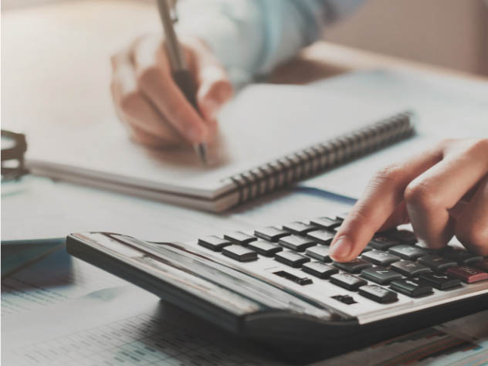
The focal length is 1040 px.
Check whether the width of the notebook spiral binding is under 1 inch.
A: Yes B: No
A
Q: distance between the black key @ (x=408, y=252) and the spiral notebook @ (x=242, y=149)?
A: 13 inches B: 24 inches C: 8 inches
C
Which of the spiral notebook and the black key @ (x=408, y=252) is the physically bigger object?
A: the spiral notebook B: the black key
A
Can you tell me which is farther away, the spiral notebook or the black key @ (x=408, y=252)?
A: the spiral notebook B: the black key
A
